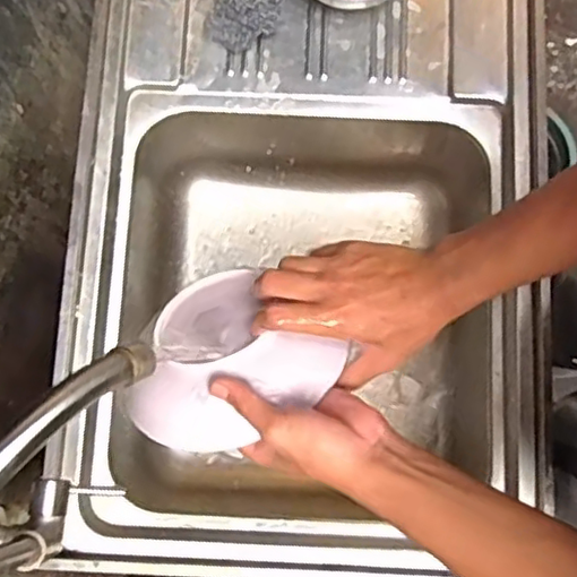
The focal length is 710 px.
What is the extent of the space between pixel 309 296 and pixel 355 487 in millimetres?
138

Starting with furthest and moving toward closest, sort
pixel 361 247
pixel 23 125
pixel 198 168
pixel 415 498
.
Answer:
pixel 198 168, pixel 23 125, pixel 361 247, pixel 415 498

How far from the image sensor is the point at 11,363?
0.702 meters

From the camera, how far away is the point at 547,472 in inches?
26.23

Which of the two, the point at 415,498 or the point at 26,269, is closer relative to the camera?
the point at 415,498

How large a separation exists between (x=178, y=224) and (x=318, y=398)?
421 mm

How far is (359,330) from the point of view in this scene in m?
0.513

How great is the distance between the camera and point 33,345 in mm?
731

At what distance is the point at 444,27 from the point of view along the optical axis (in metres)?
0.771

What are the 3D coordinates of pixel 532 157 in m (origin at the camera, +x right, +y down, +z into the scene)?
(0.250, -0.134, 0.722)

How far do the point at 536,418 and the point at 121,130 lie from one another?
51.4cm

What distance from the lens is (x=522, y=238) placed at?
0.467 meters

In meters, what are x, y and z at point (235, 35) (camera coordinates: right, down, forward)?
(-0.055, -0.267, 0.750)

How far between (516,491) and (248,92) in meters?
0.488

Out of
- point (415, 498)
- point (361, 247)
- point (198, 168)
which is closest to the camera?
point (415, 498)

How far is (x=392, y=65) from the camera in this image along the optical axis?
76.2 cm

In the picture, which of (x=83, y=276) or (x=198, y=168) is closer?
(x=83, y=276)

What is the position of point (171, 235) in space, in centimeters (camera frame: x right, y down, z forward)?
(-14.6, -6.5, 88.6)

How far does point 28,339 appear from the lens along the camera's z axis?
0.730 m

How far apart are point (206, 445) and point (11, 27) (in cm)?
43.3

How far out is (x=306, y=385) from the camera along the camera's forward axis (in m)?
0.538

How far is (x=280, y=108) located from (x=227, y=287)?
25.5 cm
